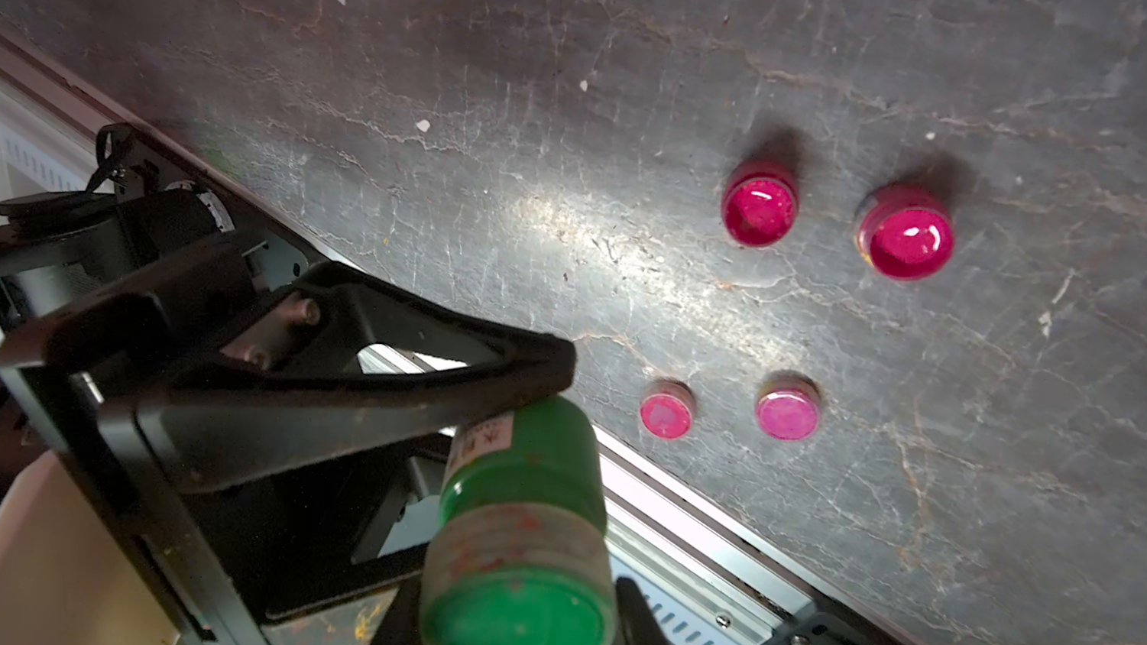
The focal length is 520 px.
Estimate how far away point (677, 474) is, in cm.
34.3
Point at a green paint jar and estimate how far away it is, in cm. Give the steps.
Location: (517, 451)
Edges: (427, 551), (604, 533)
Size in pixels = √((604 − 427)² + (551 − 533)²) = 178 px
Real size ≈ 3.0 cm
Distance from the camera = focal length × real size / size in pixels = 520 × 3.0 / 178 = 8.8 cm
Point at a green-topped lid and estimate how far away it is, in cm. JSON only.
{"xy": [517, 621], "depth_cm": 8.2}
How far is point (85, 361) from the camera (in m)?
0.10
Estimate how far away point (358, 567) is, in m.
0.12
